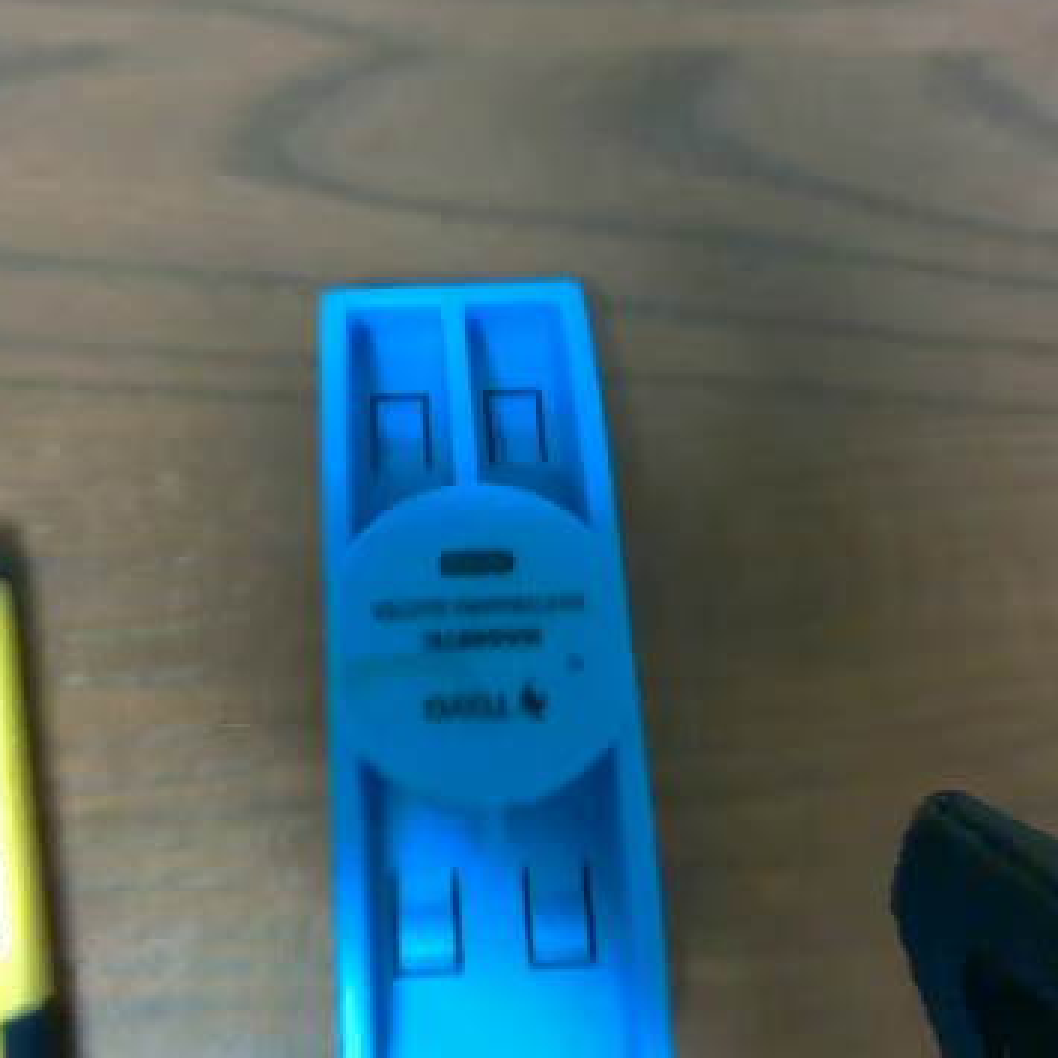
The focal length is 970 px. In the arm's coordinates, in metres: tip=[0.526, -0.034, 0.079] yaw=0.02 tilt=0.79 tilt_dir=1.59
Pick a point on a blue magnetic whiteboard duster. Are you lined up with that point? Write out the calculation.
Blue magnetic whiteboard duster: pixel (496, 865)
Where the gripper would land if lowered vertically: (430, 876)
Error right in the image ~ 0.010 m
Error up in the image ~ 0.002 m
Image right, in the arm's axes = (cos(yaw), sin(yaw)) = (cos(0.02), sin(0.02)) = (1.000, 0.020)
Image up, in the arm's axes = (-sin(yaw), cos(yaw)) = (-0.020, 1.000)
Move = error right * image right + error up * image up = 0.010 * (1.000, 0.020) + 0.002 * (-0.020, 1.000) = (0.010, 0.002) m
Target = tip + move = (0.526, -0.034) + (0.010, 0.002) = (0.536, -0.032) m
Length of the move = sqrt(0.010**2 + 0.002**2) = 0.010 m
Lined up (within 0.02 m)? 0.010 < 0.02, so yes
